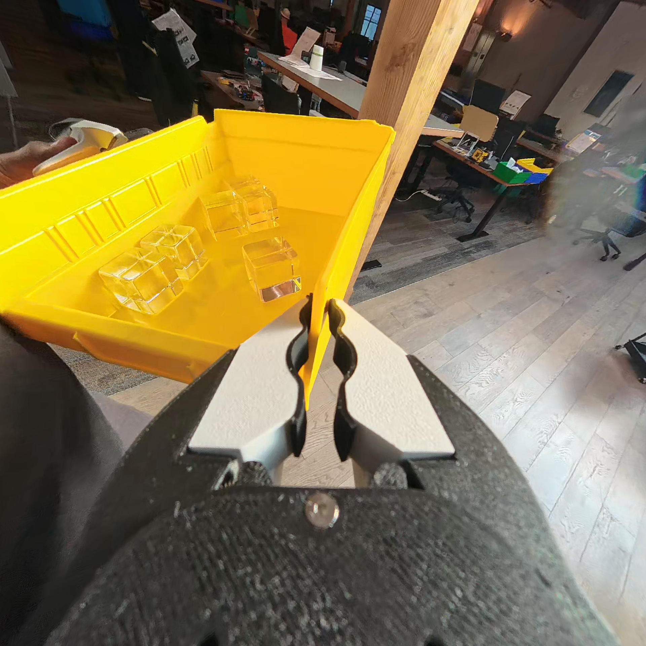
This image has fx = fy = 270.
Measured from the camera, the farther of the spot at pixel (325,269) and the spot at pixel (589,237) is the spot at pixel (589,237).
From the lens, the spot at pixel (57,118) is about 2.54 m away.
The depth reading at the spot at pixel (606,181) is 3.72 m.
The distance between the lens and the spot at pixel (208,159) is 0.31 m.
